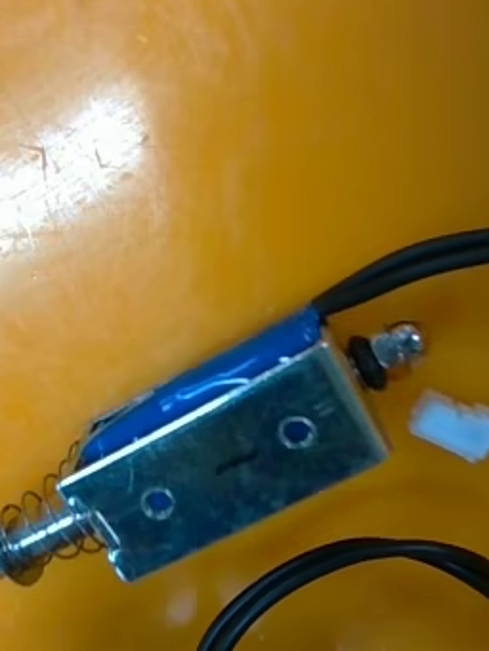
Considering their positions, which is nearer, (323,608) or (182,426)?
(182,426)

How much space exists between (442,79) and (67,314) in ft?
0.150

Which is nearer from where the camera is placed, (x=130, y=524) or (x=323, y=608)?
(x=130, y=524)

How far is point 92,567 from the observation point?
9.1 cm

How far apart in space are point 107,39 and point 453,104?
0.035 meters

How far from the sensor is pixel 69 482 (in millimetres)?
71

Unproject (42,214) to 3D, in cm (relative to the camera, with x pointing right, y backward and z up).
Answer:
(-2.1, -8.1, 1.2)

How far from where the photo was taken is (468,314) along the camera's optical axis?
0.084m

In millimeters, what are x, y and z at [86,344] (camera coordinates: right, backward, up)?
(-18, -84, -2)

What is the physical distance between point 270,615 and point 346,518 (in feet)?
0.055

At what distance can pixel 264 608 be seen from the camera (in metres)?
0.089

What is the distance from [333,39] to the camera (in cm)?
7.8

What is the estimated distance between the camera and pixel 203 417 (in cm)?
6.9

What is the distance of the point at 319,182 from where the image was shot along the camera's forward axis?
0.264 ft

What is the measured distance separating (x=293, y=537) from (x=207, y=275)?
0.110 feet

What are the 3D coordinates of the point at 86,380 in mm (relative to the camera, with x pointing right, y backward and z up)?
(-18, -85, -6)

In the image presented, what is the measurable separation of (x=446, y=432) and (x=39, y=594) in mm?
54

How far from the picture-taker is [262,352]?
7.2 cm

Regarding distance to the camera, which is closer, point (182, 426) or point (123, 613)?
point (182, 426)

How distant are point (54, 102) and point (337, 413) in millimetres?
42

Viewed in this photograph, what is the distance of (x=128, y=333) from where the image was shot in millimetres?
84
